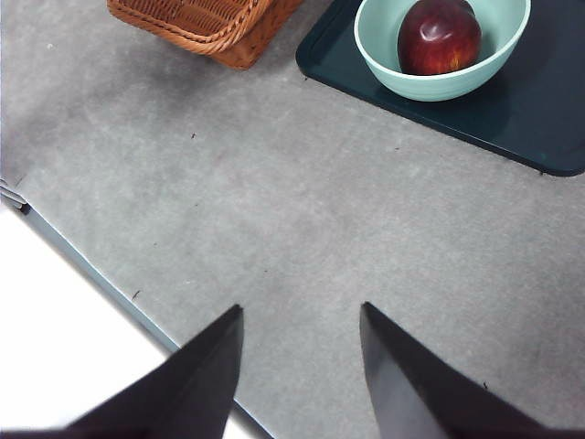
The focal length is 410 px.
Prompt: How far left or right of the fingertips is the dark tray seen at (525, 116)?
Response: 16.7 cm to the right

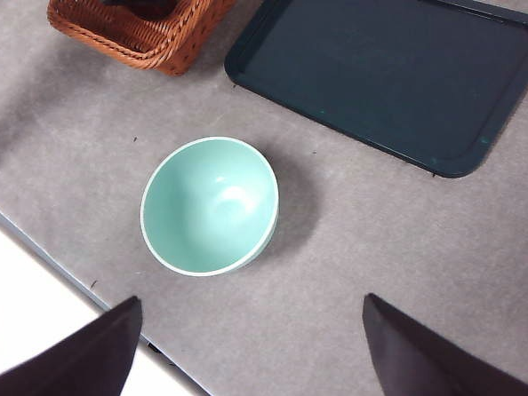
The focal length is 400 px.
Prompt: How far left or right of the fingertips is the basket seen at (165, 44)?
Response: 8.2 cm to the left

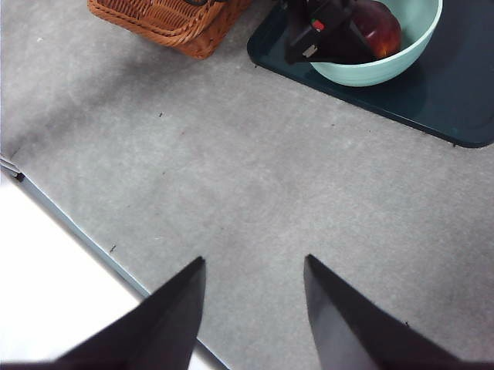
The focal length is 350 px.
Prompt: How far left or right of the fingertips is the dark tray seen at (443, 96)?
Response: 16.6 cm to the right

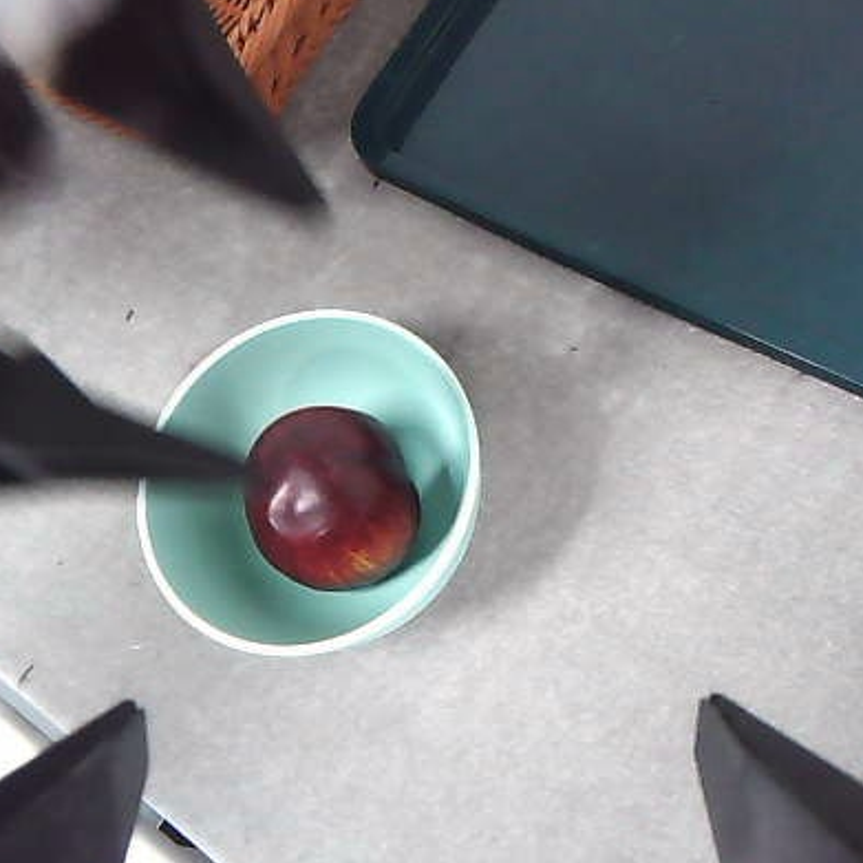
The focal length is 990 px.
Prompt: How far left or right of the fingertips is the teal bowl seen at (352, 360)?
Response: 2.5 cm to the left

